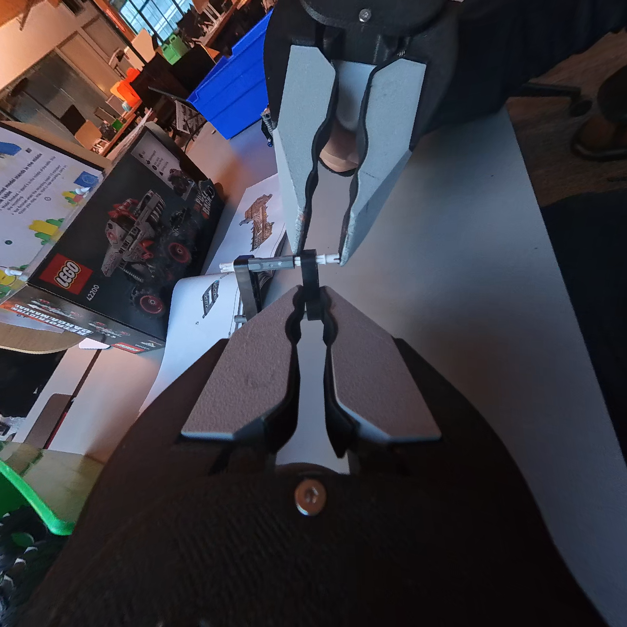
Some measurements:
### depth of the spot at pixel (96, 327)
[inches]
11.4

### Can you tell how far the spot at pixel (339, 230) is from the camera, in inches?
10.3

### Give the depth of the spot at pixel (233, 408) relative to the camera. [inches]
2.8

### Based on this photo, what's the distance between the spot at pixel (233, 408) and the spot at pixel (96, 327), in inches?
12.2

